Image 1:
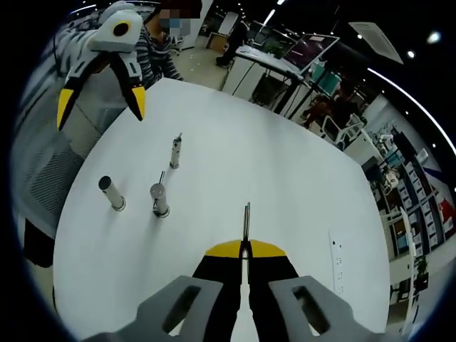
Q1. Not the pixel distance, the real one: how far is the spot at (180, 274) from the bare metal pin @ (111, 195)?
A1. roughly 5.5 inches

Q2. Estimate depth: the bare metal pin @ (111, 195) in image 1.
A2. I'd estimate 5.6 inches.

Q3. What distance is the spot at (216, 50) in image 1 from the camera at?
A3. Estimated at 146.3 inches.

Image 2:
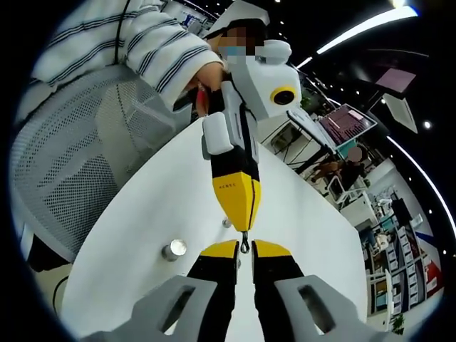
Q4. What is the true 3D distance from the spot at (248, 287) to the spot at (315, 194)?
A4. Around 20.4 inches, point to point.

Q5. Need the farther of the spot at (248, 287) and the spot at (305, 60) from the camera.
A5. That would be the spot at (305, 60).

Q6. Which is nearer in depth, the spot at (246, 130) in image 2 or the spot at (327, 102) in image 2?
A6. the spot at (246, 130) in image 2

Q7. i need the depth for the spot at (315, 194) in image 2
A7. Close to 23.6 inches.

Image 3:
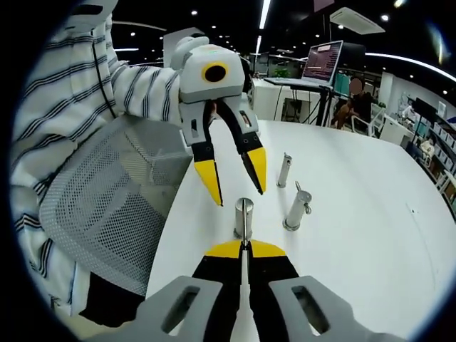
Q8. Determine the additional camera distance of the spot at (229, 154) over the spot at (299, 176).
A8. Something like 2.5 inches.

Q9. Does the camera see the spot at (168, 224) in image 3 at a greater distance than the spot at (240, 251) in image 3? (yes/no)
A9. yes

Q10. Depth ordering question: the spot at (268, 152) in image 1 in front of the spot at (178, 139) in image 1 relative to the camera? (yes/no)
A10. no

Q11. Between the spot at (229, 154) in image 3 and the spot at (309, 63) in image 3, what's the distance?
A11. About 29.8 inches.

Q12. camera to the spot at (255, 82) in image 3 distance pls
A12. It's roughly 84.1 inches from the lens.

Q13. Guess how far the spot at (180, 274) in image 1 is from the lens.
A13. 6.4 inches, roughly.

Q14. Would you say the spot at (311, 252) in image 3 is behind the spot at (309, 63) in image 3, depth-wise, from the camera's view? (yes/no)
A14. no

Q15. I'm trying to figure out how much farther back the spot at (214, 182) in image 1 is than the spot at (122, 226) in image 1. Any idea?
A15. The gap is 4.2 inches.

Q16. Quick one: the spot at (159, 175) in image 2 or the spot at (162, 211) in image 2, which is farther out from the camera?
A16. Farther: the spot at (159, 175) in image 2

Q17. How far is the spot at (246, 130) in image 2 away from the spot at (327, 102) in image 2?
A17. Somewhere around 222.4 inches.

